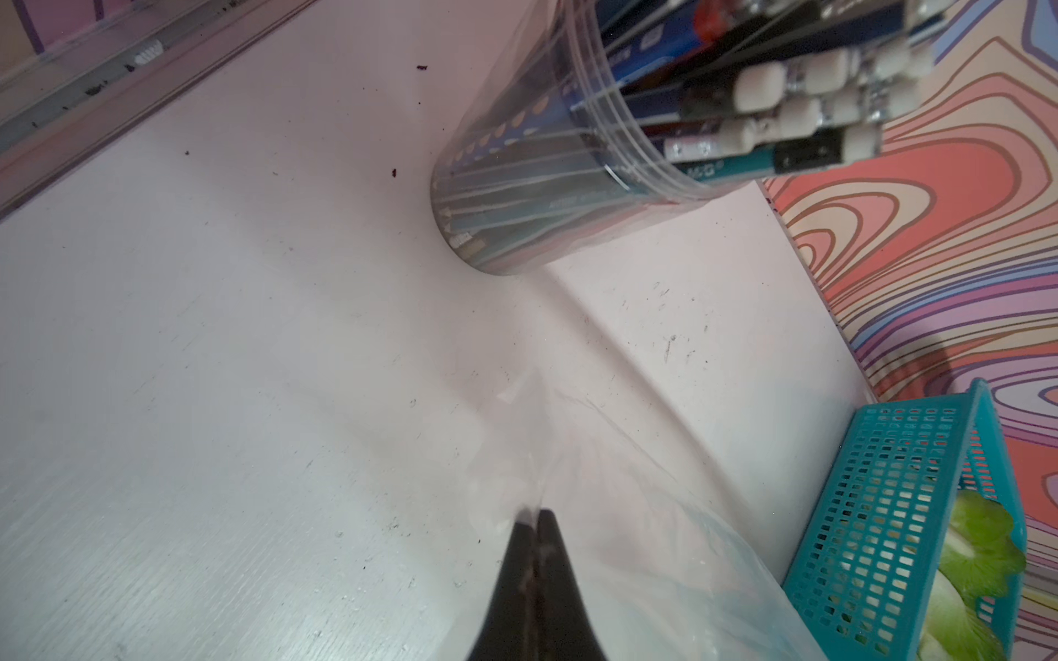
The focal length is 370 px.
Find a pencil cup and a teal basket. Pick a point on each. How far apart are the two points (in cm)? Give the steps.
Pencil cup: at (552, 175), depth ≈ 12.9 cm
Teal basket: at (920, 448), depth ≈ 37.7 cm
Gap in the image plane ≈ 42.5 cm
Depth gap = 37.7 - 12.9 = 24.8 cm
Total distance = sqrt(gap in the image plane^2 + depth gap^2) = sqrt(42.5^2 + 24.8^2) = 49.2 cm
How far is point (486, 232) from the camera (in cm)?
19.1
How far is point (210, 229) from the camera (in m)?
0.167
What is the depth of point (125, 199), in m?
0.154
